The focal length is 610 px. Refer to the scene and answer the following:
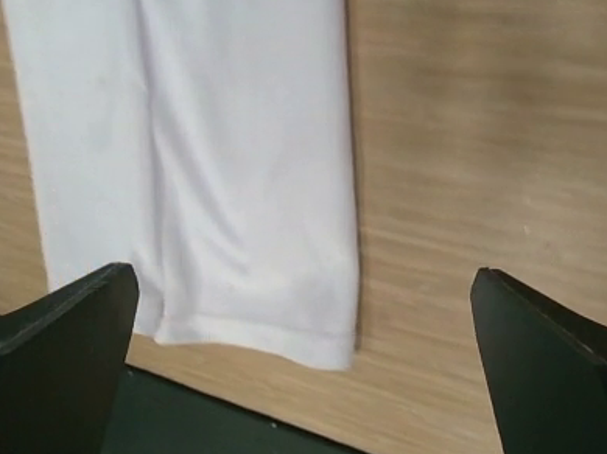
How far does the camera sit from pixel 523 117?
25.0 cm

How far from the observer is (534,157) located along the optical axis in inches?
9.95

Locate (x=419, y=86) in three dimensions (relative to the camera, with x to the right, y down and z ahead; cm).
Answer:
(5.1, -6.2, 26.5)

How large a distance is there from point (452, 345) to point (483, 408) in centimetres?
3.5

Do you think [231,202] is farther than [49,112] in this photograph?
No

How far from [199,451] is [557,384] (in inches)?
13.38

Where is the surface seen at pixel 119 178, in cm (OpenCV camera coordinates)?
(-10.9, -2.9, 36.0)

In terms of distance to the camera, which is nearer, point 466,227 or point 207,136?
point 466,227

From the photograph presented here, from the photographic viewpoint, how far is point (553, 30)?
23.4 centimetres

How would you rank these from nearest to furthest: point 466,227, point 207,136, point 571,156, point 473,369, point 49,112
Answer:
point 571,156, point 466,227, point 473,369, point 207,136, point 49,112

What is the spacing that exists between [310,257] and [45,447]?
0.711ft

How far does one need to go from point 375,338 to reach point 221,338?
0.091 m

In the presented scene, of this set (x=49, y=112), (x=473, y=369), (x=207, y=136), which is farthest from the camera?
(x=49, y=112)

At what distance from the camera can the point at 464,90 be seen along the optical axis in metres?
0.257

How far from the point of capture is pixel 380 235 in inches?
11.66

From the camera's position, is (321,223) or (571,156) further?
(321,223)

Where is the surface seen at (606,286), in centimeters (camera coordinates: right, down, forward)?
(12.8, 2.5, 25.7)

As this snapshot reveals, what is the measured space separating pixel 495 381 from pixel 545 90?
0.153m

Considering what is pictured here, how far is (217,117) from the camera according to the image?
1.038 feet

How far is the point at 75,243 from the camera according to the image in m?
0.393

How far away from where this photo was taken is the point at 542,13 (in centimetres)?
23.4

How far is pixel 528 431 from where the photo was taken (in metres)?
0.112

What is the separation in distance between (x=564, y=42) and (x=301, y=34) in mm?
115
